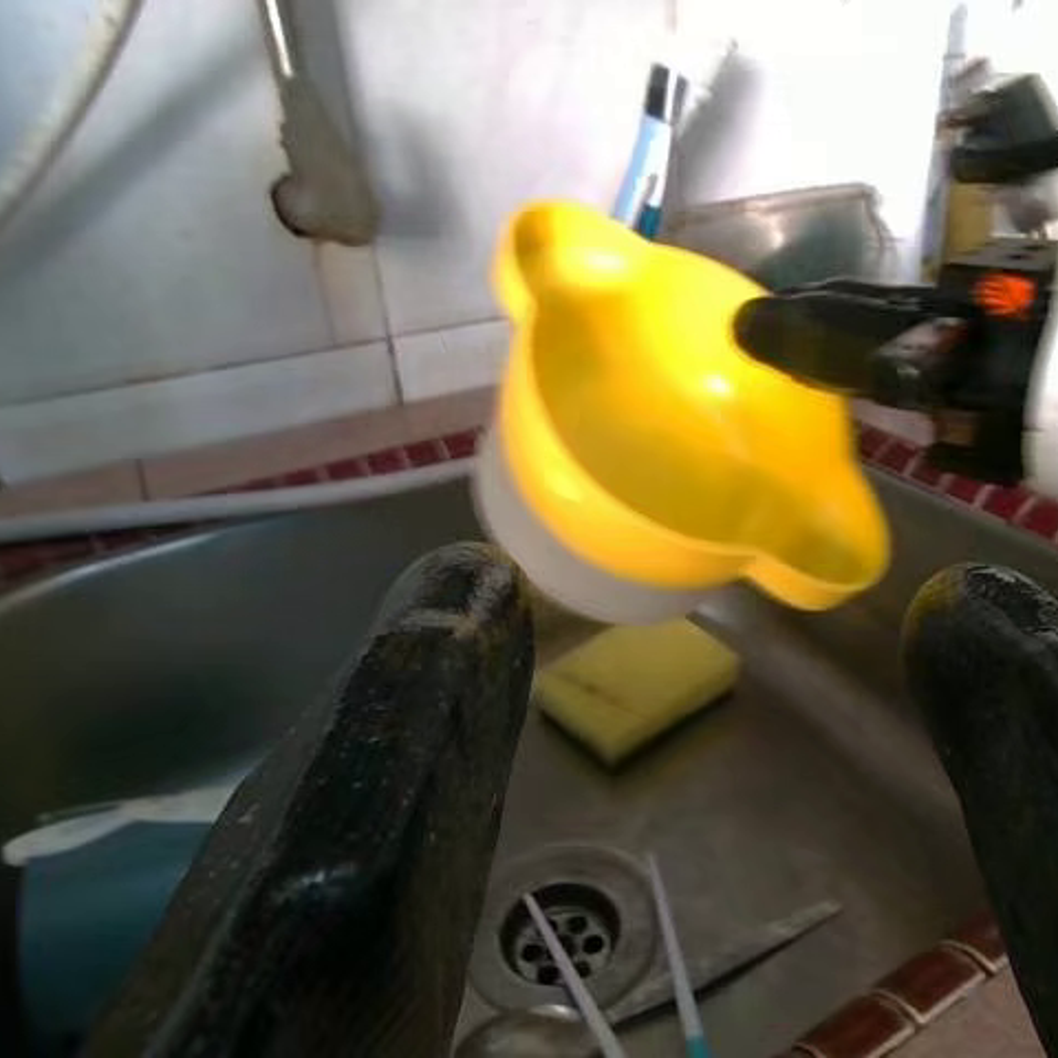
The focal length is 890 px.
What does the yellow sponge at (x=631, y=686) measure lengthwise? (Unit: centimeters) The object referred to as the yellow sponge at (x=631, y=686) is roughly 9.8 cm long.
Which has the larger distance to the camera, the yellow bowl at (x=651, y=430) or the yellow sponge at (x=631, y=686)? From the camera's viewpoint, the farther of the yellow bowl at (x=651, y=430) and the yellow sponge at (x=631, y=686) is the yellow sponge.
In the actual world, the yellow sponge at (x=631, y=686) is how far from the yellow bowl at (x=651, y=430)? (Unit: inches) A string stretched from the yellow sponge at (x=631, y=686) to the yellow bowl at (x=651, y=430) would measure 9.0 in.
